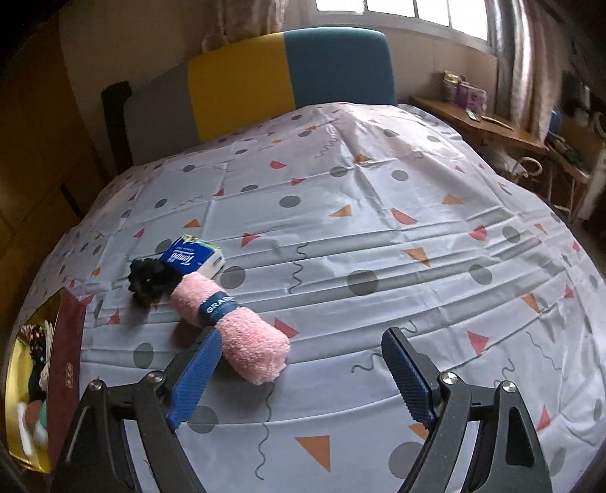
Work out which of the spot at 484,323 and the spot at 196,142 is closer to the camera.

the spot at 484,323

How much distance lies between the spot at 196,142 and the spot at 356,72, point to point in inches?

25.5 in

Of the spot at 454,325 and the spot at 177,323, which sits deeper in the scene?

the spot at 177,323

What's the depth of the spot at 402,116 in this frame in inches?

17.4 in

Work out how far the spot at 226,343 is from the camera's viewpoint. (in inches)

6.3 in

